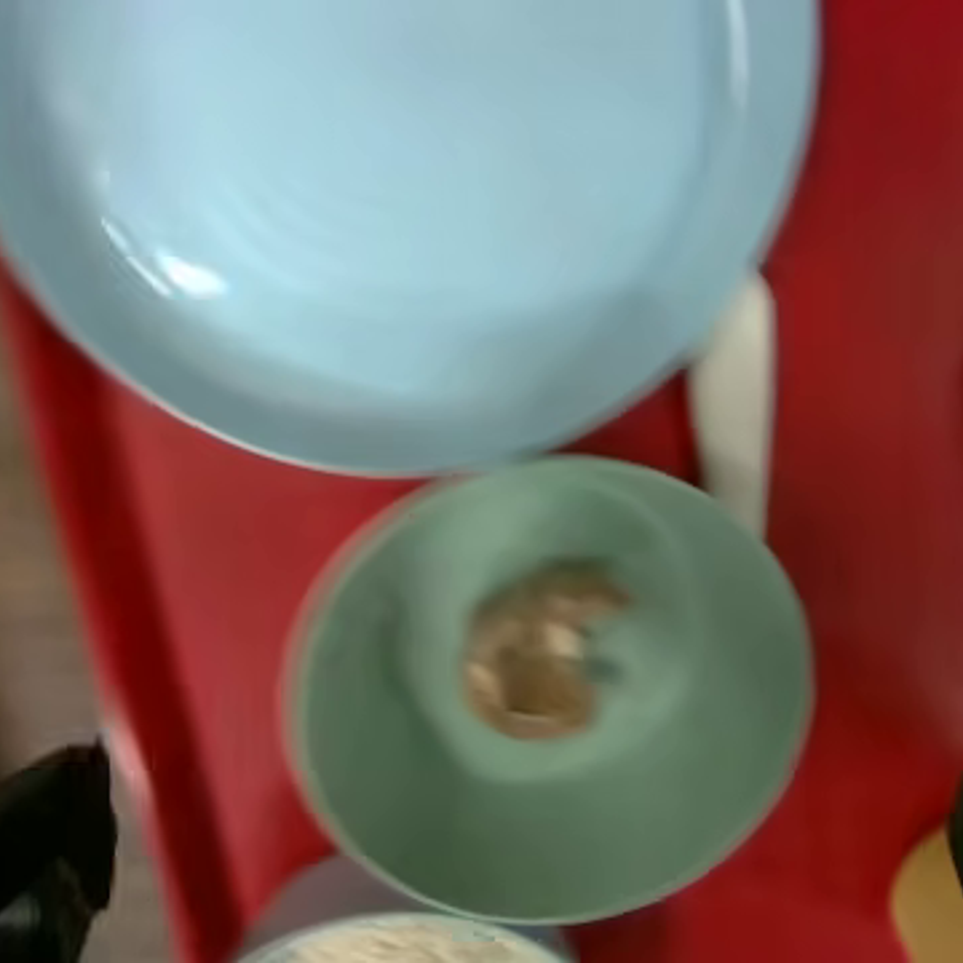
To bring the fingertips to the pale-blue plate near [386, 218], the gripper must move 4cm to the left, 4cm up and 14cm forward.
